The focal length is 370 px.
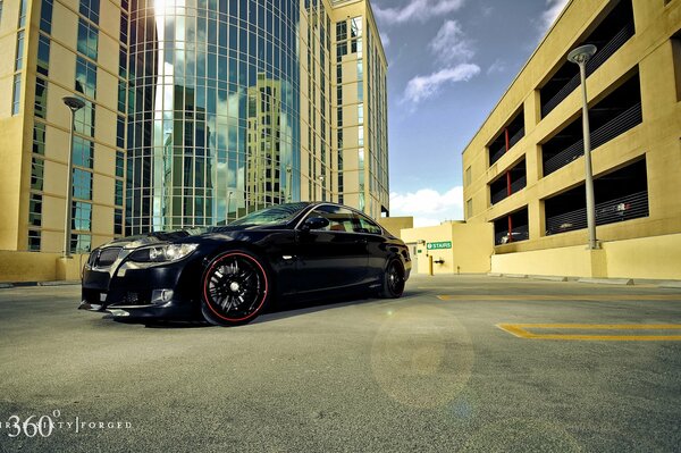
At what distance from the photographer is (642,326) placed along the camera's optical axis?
3.49 meters

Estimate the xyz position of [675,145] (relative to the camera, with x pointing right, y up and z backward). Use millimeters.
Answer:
(11286, 2712, -12586)

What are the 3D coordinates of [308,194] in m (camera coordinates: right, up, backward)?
(-3.56, 3.50, -41.22)

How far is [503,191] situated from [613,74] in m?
18.0

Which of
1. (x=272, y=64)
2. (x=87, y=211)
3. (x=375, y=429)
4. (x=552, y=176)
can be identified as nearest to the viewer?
(x=375, y=429)

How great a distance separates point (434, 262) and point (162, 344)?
94.0ft

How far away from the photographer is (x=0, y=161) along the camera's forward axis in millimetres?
23484

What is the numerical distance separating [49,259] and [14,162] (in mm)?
10601

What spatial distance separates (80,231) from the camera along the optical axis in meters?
25.8

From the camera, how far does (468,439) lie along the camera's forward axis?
1283mm

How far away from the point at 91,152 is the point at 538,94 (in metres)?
31.0

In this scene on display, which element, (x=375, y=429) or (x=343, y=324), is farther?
(x=343, y=324)

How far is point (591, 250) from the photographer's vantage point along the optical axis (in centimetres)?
1352

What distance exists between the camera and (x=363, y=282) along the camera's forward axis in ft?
17.8

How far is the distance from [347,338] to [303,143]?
39.1m

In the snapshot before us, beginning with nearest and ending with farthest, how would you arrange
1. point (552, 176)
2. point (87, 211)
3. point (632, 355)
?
point (632, 355), point (552, 176), point (87, 211)

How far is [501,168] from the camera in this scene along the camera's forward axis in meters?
29.6

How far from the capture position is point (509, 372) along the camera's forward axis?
6.73ft

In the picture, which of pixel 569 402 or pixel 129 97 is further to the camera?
pixel 129 97

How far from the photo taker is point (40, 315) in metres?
4.64

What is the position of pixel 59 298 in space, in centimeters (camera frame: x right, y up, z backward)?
(-563, -143, -749)

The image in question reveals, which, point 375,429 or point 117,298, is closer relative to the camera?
point 375,429

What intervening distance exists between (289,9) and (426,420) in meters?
44.1
